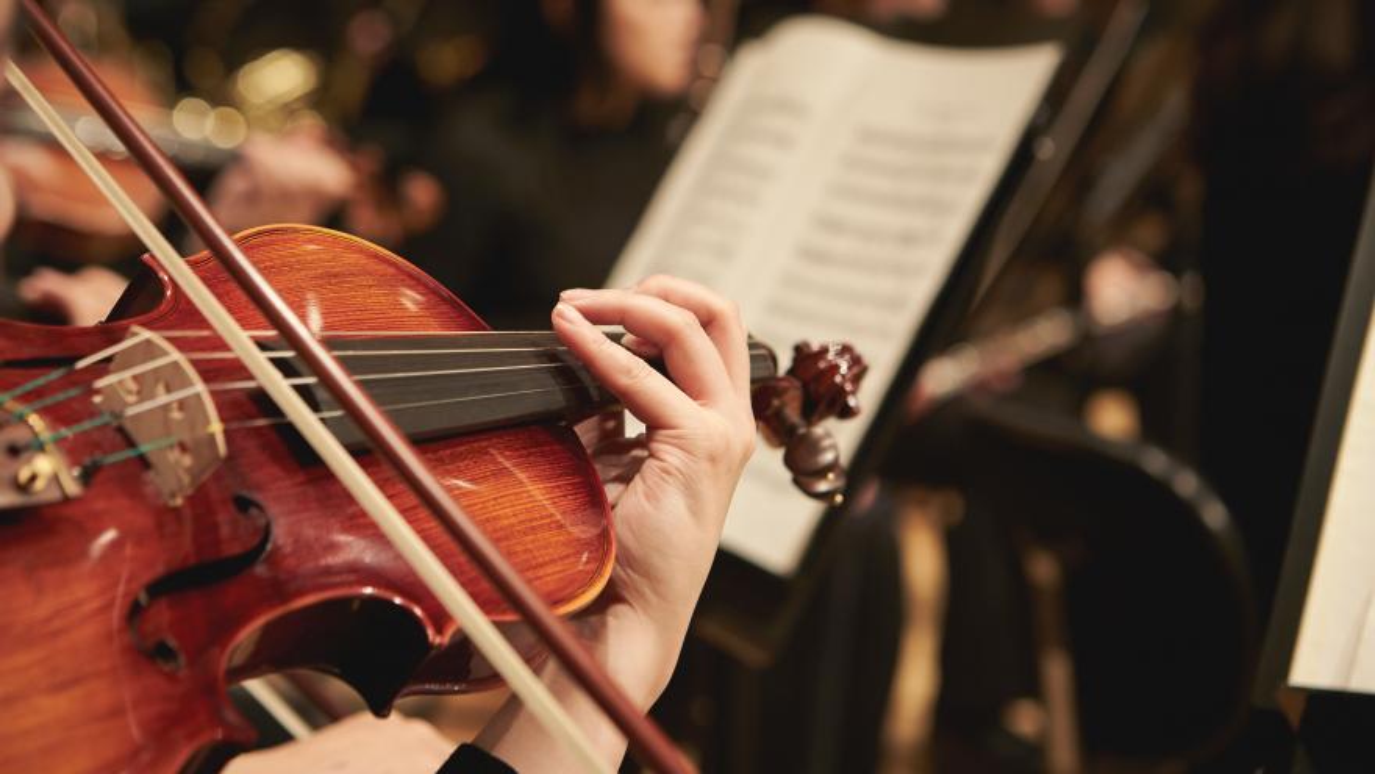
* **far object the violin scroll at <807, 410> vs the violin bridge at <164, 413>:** the violin scroll
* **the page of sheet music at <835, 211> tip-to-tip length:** 243 mm
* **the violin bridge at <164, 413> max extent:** 43 mm
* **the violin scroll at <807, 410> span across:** 34 mm
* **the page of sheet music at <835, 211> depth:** 682 mm
